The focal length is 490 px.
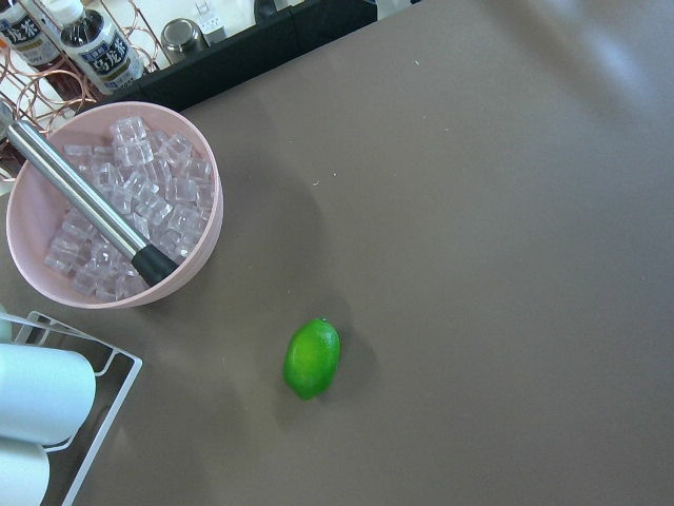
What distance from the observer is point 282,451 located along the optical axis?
45.4cm

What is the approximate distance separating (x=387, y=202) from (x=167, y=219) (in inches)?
8.77

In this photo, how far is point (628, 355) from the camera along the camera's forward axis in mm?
450

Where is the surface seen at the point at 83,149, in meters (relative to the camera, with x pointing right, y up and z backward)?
(-0.256, 0.107, -0.494)

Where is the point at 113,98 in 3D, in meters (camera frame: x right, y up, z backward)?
(-0.259, 0.181, -0.566)

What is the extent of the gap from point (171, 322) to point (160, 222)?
0.337ft

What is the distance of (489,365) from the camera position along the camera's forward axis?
0.46 m

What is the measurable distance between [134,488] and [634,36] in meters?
0.71

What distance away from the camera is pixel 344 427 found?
455 millimetres

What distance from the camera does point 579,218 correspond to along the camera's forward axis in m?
0.49

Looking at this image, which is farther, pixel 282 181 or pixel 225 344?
pixel 282 181

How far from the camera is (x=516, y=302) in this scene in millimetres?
474

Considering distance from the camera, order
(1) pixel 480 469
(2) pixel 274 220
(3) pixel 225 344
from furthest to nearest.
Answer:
(2) pixel 274 220 > (3) pixel 225 344 > (1) pixel 480 469

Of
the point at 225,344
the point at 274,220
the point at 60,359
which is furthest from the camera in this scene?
the point at 274,220

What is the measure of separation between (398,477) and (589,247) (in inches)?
11.31

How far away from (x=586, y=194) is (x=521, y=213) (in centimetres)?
6.9

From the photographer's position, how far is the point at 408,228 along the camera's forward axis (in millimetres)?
507

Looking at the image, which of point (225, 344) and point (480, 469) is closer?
point (480, 469)

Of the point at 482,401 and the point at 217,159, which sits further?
the point at 217,159

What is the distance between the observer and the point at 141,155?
491mm

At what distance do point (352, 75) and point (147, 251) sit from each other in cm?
30.6

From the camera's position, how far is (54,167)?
17.56 inches

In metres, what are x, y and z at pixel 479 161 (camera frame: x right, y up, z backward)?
(0.152, 0.099, -0.522)
